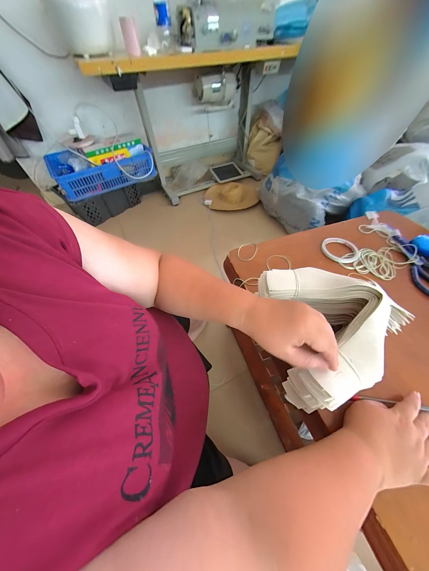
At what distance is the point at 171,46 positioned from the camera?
899 mm

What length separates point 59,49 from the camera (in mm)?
888

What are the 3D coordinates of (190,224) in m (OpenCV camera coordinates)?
(-0.181, -0.470, 1.480)

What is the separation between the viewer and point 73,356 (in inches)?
6.71

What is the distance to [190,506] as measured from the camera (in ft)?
0.534

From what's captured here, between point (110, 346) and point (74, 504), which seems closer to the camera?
point (74, 504)

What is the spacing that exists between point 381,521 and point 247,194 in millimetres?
1490

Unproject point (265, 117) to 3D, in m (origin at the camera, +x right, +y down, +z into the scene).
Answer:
(0.373, -1.241, 1.414)

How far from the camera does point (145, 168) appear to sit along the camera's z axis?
48.75 inches

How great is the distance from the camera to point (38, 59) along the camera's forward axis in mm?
929

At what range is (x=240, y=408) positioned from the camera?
0.655 metres

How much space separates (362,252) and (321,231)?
11.8cm

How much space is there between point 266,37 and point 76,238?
1.599 metres

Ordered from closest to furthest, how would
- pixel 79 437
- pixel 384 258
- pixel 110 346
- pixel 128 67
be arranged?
pixel 79 437, pixel 110 346, pixel 384 258, pixel 128 67

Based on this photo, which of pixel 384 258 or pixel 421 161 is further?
pixel 421 161

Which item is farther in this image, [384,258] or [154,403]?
[384,258]

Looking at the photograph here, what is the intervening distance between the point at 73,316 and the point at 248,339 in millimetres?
638

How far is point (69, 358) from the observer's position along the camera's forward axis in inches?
6.60

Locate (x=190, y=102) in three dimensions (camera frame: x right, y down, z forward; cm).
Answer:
(-16.8, -127.7, 133.3)

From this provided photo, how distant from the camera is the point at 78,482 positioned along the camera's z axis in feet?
0.424

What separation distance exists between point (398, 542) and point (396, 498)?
1.66 inches

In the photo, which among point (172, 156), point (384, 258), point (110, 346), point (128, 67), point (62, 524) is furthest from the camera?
point (172, 156)

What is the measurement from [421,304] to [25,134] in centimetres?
188.1
